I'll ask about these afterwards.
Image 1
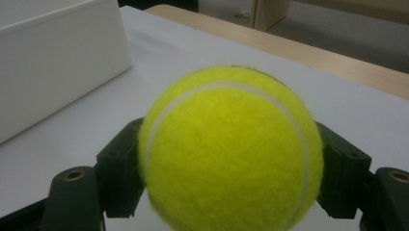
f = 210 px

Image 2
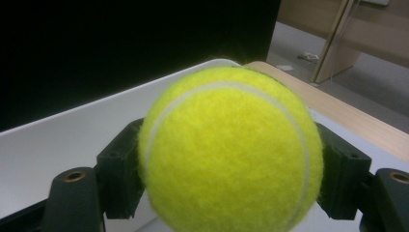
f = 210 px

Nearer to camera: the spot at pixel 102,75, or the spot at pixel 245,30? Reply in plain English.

That would be the spot at pixel 102,75.

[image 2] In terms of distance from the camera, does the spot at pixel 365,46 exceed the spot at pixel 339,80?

No

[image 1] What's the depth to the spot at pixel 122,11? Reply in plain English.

Roughly 43.3 centimetres from the viewpoint.

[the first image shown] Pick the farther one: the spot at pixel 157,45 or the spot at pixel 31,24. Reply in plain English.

That would be the spot at pixel 157,45.

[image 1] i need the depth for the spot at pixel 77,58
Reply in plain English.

That's 22.0 centimetres.

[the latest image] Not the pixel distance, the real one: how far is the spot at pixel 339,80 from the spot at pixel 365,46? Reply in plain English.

41.2 centimetres or so.

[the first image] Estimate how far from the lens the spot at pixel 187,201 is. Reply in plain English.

About 6.2 centimetres from the camera.

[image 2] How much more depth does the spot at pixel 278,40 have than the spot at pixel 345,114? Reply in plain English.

Looks like 188.1 centimetres.

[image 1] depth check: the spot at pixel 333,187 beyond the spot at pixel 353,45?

No

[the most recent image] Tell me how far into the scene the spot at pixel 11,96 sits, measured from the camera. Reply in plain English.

Maybe 94.3 centimetres.

